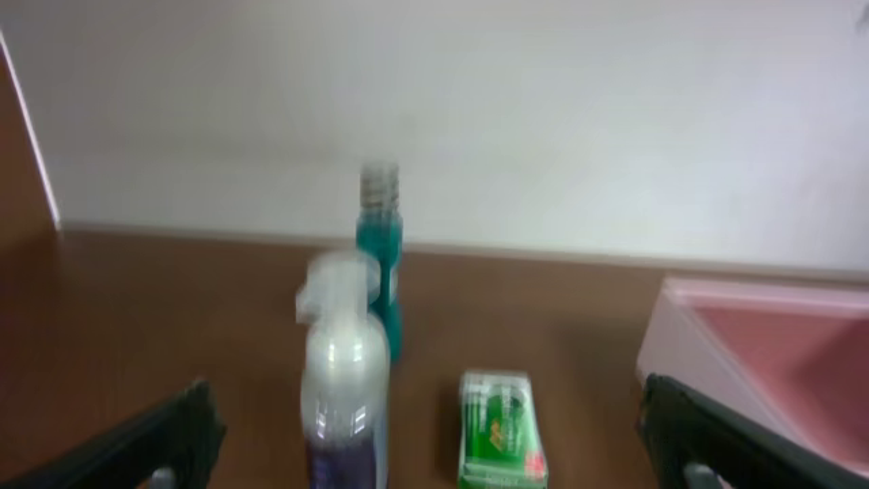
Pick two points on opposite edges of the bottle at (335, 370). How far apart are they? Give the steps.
True size ~ 4.1 cm
Edges: (304, 372), (388, 369)
Size in the image = sqrt((388 - 304)**2 + (372 - 369)**2) = 84 px
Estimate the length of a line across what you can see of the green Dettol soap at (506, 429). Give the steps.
True size ~ 5.1 cm
Edges: (463, 429), (537, 429)
Size in the image = 537 - 463 = 74 px
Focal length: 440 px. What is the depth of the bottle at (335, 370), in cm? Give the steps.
Distance = focal length * true size / size in the image = 440 * 4.1 / 84 = 21.5 cm
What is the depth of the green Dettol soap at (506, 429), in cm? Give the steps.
Distance = focal length * true size / size in the image = 440 * 5.1 / 74 = 30.3 cm
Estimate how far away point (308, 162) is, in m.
0.62
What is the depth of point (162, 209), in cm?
65.5
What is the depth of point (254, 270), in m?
0.55
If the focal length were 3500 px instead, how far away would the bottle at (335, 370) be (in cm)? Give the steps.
Distance = focal length * true size / size in the image = 3500 * 4.1 / 84 = 170.8 cm
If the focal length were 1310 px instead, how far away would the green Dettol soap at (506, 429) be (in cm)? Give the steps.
Distance = focal length * true size / size in the image = 1310 * 5.1 / 74 = 90.3 cm
